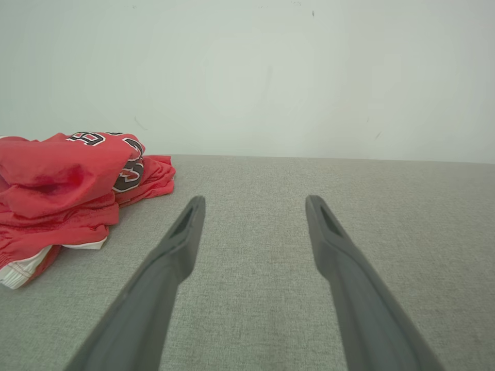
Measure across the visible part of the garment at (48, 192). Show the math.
Actual span ~ 12.0 cm
Opposite edges: (22, 137), (75, 248)
Span in pixels = sqrt((75 - 22)**2 + (248 - 137)**2) = 123 px
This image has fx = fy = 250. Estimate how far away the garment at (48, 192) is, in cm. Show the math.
Distance = focal length * actual span / span in pixels = 250 * 12.0 / 123 = 24.4 cm
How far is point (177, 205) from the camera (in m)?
0.321
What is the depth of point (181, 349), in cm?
18.0
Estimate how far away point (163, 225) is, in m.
0.285
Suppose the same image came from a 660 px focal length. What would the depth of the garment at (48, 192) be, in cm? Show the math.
Distance = focal length * actual span / span in pixels = 660 * 12.0 / 123 = 64.4 cm
